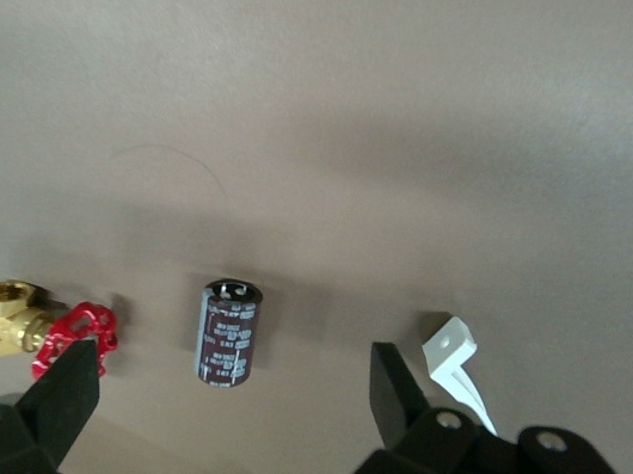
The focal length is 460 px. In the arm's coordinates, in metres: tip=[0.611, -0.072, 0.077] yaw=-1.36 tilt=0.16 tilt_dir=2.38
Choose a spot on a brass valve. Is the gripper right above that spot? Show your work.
Brass valve: at (12, 319)
Going straight down, the gripper lands at: (260, 292)
Gap right in the picture ≈ -0.132 m
Gap up in the picture ≈ -0.017 m
Picture right, in the arm's axes = (cos(yaw), sin(yaw)) = (cos(-1.36), sin(-1.36)) = (0.209, -0.978)
Picture up, in the arm's axes = (-sin(yaw), cos(yaw)) = (0.978, 0.209)
Move = gap right × picture right + gap up × picture up = -0.132 × (0.209, -0.978) + (-0.017) × (0.978, 0.209) = (-0.044, 0.126) m
New position = tip + move = (0.611, -0.072) + (-0.044, 0.126) = (0.567, 0.054) m
Distance to move = √((-0.044)² + 0.126²) = 0.133 m
Lined up (within 0.02 m)? 0.133 ≥ 0.02, so no
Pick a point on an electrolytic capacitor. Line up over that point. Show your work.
Electrolytic capacitor: at (226, 334)
Going straight down, the gripper lands at: (260, 292)
Gap right in the picture ≈ -0.015 m
Gap up in the picture ≈ -0.016 m
Picture right, in the arm's axes = (cos(yaw), sin(yaw)) = (cos(-1.36), sin(-1.36)) = (0.209, -0.978)
Picture up, in the arm's axes = (-sin(yaw), cos(yaw)) = (0.978, 0.209)
Move = gap right × picture right + gap up × picture up = -0.015 × (0.209, -0.978) + (-0.016) × (0.978, 0.209) = (-0.019, 0.011) m
New position = tip + move = (0.611, -0.072) + (-0.019, 0.011) = (0.592, -0.061) m
Distance to move = √((-0.019)² + 0.011²) = 0.022 m
Lined up before the move (within 0.02 m)? 0.022 ≥ 0.02, so no
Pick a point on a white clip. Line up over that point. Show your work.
White clip: at (450, 346)
Going straight down, the gripper lands at: (260, 292)
Gap right in the picture ≈ 0.091 m
Gap up in the picture ≈ -0.020 m
Picture right, in the arm's axes = (cos(yaw), sin(yaw)) = (cos(-1.36), sin(-1.36)) = (0.209, -0.978)
Picture up, in the arm's axes = (-sin(yaw), cos(yaw)) = (0.978, 0.209)
Move = gap right × picture right + gap up × picture up = 0.091 × (0.209, -0.978) + (-0.020) × (0.978, 0.209) = (-0.001, -0.093) m
New position = tip + move = (0.611, -0.072) + (-0.001, -0.093) = (0.610, -0.165) m
Distance to move = √((-0.001)² + (-0.093)²) = 0.093 m
Lined up before the move (within 0.02 m)? 0.093 ≥ 0.02, so no
